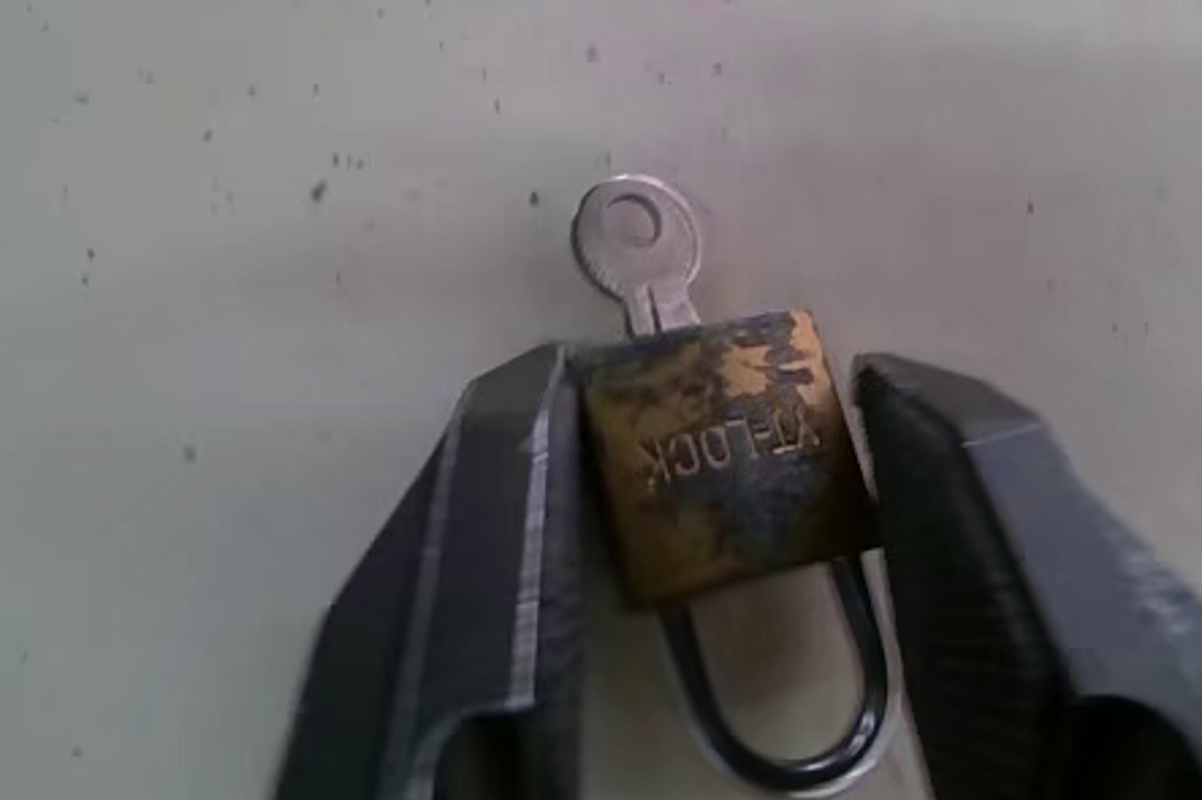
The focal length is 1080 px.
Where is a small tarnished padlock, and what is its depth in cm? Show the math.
Location: (723, 440)
Edges: (693, 329), (755, 576)
Size in pixels = sqrt((755 - 693)^2 + (576 - 329)^2) = 255 px
True size ≈ 2.2 cm
Depth = focal length * true size / size in pixels = 1080 * 2.2 / 255 = 9.3 cm
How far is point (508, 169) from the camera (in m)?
0.116
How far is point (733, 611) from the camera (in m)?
0.099
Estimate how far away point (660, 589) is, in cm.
9.2
